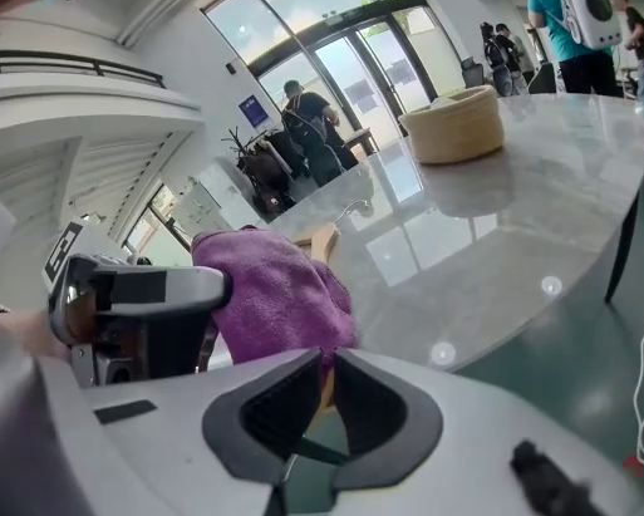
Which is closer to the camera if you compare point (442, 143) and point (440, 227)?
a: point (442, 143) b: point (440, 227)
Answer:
b
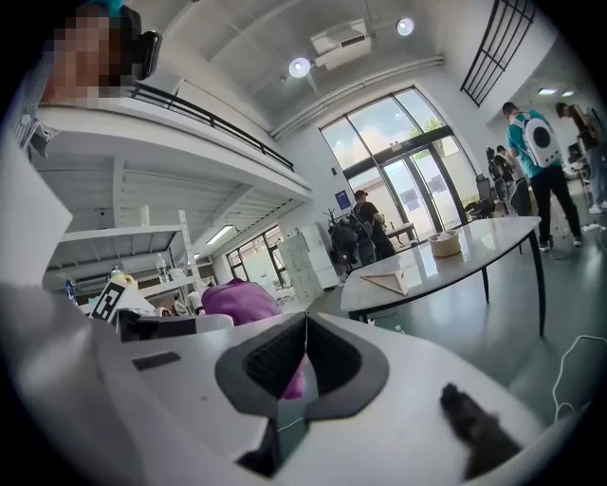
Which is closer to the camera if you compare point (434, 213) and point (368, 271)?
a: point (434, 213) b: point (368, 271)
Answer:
b
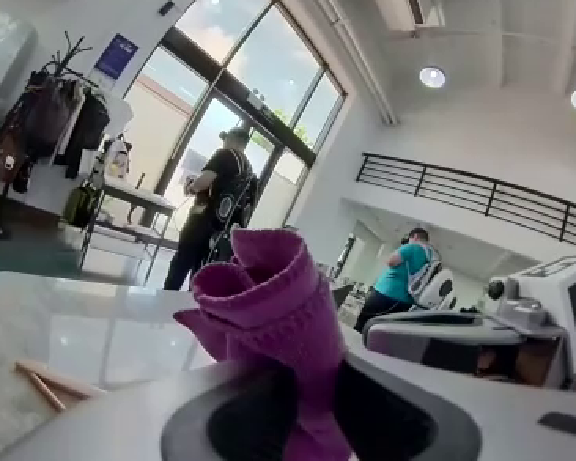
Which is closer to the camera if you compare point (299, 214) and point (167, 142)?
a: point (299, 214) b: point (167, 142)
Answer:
b
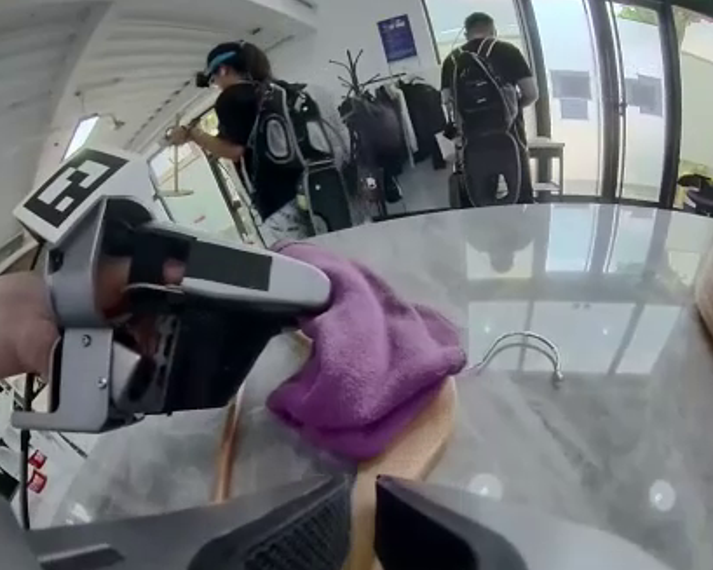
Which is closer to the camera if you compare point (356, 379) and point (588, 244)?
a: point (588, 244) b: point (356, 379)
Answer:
b
